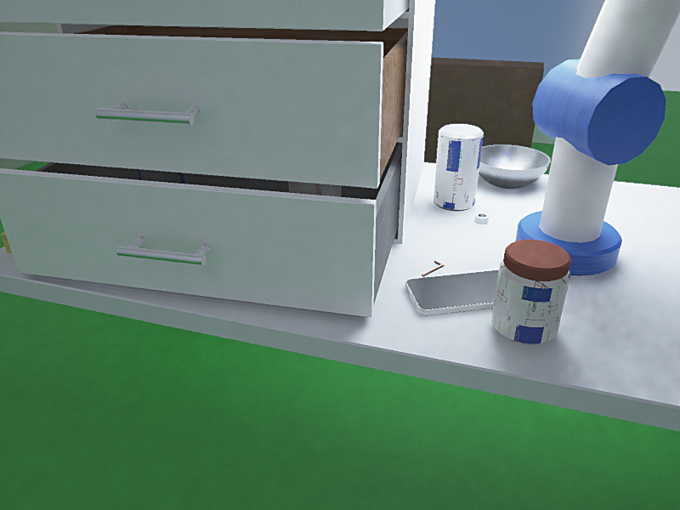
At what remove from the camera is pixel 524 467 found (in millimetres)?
1289

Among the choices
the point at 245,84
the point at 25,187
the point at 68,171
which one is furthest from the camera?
the point at 68,171

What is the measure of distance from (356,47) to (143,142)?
252 mm

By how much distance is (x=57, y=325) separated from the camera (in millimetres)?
1783

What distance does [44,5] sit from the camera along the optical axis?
0.545 meters

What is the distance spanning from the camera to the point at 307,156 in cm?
55.3

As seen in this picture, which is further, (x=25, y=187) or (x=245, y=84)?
(x=25, y=187)

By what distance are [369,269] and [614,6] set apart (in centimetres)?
38.9

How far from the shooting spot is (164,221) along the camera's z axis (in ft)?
2.002

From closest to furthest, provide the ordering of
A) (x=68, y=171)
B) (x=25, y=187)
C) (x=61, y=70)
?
1. (x=61, y=70)
2. (x=25, y=187)
3. (x=68, y=171)

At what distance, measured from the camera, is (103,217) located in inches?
24.67

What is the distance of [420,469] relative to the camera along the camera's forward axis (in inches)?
50.61

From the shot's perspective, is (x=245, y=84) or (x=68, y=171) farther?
(x=68, y=171)

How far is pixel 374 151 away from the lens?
535mm

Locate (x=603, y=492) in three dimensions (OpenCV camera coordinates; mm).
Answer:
(585, 528, 1228)

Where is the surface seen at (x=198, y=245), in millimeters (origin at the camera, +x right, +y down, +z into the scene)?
(-158, -11, 615)

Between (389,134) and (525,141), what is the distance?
182.8cm

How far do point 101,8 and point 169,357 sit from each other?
1.264 meters

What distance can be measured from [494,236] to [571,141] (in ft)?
0.618

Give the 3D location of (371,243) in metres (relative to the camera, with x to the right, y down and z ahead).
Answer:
(0.032, -0.012, 0.565)

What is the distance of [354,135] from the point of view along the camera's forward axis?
53.1 cm

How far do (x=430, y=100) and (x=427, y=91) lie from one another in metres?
1.443
